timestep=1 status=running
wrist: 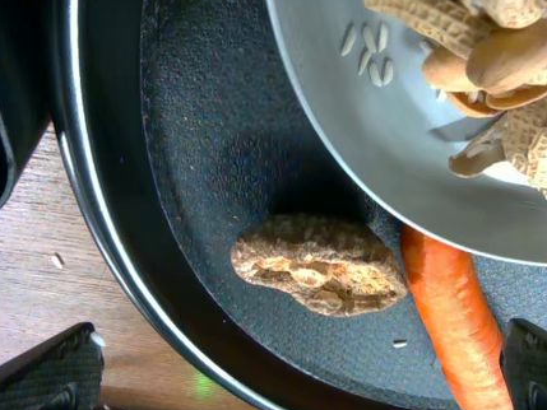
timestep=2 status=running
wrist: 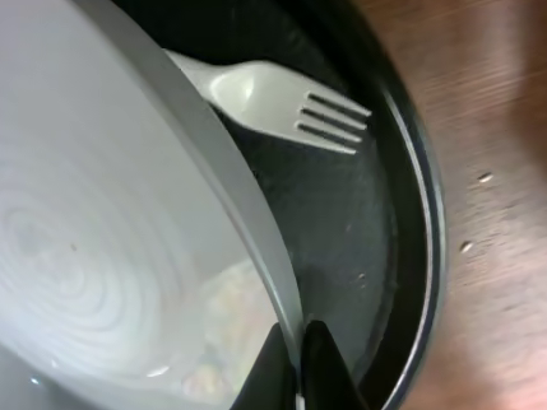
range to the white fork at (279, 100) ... 16 cm
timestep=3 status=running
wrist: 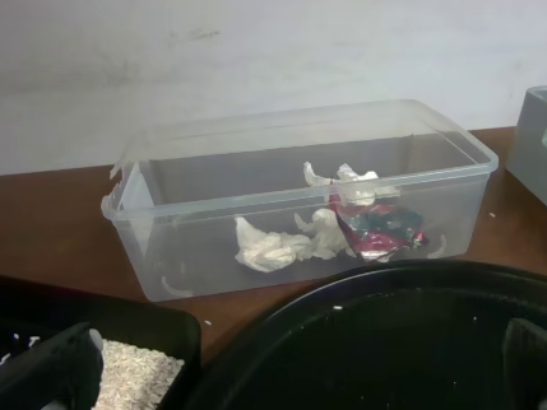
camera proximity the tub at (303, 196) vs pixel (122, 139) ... The tub at (303, 196)
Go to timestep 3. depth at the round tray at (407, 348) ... 29 cm
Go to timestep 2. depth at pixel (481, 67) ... 16 cm
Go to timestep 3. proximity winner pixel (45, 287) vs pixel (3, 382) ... Pixel (3, 382)
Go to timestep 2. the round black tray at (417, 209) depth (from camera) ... 18 cm
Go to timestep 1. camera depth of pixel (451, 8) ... 8 cm
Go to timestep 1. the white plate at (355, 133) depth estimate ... 11 cm
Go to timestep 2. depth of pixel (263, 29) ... 15 cm
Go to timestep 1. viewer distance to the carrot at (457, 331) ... 14 cm
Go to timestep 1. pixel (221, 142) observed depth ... 13 cm
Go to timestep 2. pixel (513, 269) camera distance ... 20 cm
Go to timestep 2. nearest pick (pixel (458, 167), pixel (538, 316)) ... Pixel (458, 167)
